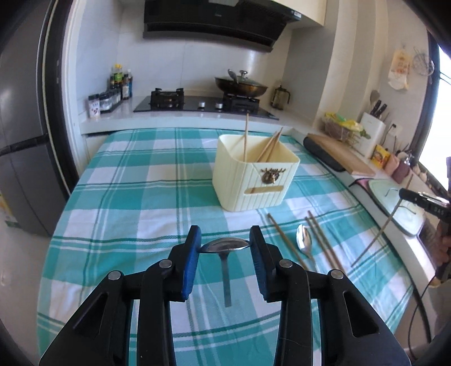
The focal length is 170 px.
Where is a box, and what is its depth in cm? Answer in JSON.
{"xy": [253, 176], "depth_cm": 31.9}
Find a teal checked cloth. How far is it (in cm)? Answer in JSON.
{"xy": [135, 202], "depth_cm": 34.1}
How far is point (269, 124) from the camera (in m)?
0.771
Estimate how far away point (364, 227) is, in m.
0.380
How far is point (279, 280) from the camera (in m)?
0.067
